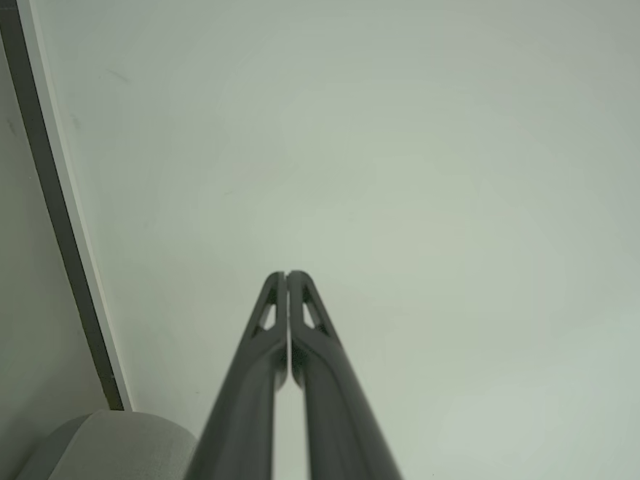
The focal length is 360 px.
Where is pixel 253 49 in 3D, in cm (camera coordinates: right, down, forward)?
(-10.8, -31.1, 57.7)

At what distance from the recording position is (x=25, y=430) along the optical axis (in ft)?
1.898

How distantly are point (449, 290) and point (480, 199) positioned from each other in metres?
0.205

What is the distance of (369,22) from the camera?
0.578m

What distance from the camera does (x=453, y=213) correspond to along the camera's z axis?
72.0 cm

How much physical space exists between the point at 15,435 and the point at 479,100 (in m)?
1.022

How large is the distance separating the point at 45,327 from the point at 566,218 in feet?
3.481

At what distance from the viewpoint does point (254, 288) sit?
0.759m

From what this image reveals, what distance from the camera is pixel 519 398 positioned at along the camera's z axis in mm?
943

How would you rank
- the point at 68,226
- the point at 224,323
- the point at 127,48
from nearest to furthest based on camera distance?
1. the point at 127,48
2. the point at 68,226
3. the point at 224,323

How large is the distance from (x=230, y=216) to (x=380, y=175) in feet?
0.974

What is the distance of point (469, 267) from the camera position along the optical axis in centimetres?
77.2

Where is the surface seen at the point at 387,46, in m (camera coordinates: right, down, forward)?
(0.109, -0.312, 0.594)

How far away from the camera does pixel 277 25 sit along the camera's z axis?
1.859 ft

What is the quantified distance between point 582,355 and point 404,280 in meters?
0.506

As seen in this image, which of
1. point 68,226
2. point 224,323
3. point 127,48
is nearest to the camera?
point 127,48

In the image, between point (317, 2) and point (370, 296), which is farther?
point (370, 296)

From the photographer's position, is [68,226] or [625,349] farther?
[625,349]

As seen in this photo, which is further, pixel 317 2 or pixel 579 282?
pixel 579 282

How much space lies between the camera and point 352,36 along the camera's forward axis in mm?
584

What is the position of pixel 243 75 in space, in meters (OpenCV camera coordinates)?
(-0.128, -0.276, 0.591)

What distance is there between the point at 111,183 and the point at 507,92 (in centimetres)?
73.1

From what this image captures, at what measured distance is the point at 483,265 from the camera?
0.770 m
